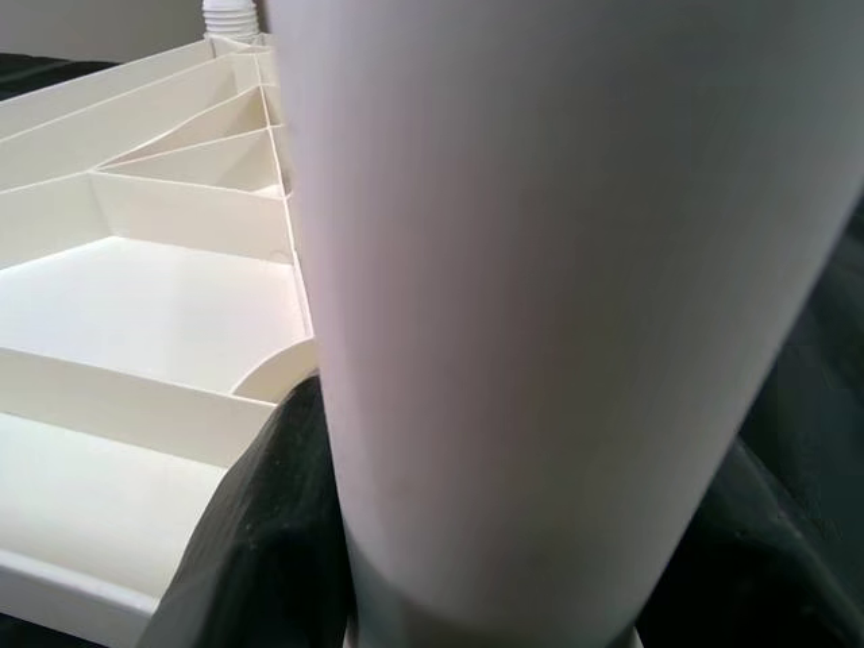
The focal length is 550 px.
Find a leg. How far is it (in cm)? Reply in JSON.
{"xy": [540, 269], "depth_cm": 4.6}
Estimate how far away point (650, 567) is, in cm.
5.7
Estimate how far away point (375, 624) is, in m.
0.063
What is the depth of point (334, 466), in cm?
6.1
